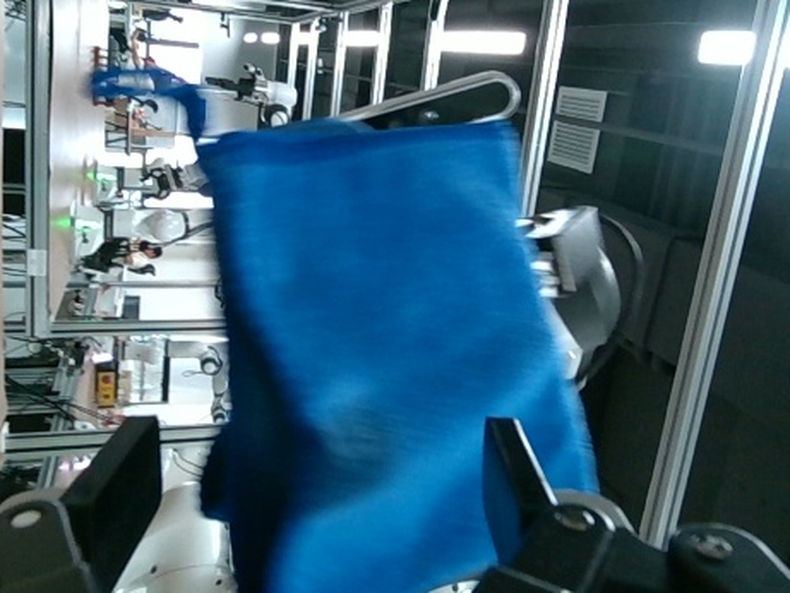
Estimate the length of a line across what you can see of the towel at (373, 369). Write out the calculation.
Physical size ≈ 14.1 cm
Edge pixels: (307, 120), (431, 588)
Size in pixels = √((431 - 307)² + (588 - 120)²) = 484 px
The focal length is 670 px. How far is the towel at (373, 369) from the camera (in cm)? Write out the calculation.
Distance = focal length · physical size / size in pixels = 670 · 14.1 / 484 = 19.5 cm
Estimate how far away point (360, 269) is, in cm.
19.9
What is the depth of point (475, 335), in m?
0.202
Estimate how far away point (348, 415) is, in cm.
17.7
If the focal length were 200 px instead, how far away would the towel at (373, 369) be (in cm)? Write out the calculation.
Distance = focal length · physical size / size in pixels = 200 · 14.1 / 484 = 5.8 cm
